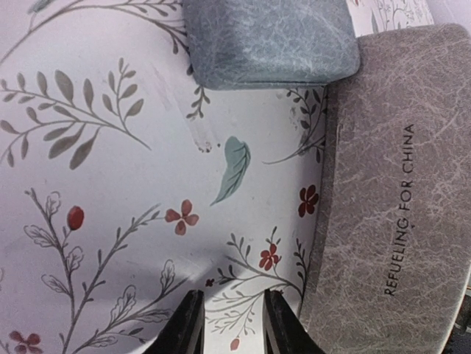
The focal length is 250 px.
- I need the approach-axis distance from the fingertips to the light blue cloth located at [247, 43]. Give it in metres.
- 0.007 metres
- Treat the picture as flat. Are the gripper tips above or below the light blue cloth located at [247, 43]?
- below
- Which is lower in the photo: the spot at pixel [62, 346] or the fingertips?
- the spot at pixel [62, 346]
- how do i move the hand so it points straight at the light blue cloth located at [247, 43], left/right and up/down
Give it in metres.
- 0.003 metres right, 0.092 metres up
